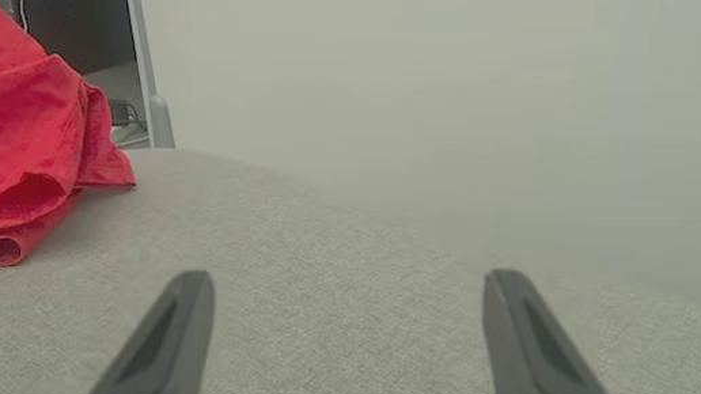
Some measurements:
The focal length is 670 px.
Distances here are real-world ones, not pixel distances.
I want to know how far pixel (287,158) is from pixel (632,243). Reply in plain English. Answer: Roughly 48.3 centimetres in a straight line.
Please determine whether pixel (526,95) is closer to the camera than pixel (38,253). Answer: No
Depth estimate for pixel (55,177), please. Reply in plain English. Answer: Somewhere near 35.6 centimetres.
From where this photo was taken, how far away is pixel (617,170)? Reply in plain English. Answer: 64.7 centimetres from the camera.
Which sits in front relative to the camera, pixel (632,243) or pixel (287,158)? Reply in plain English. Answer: Pixel (632,243), by the look of it.
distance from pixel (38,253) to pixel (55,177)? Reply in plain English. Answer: About 5.2 centimetres, straight-line.
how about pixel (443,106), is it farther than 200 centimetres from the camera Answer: No
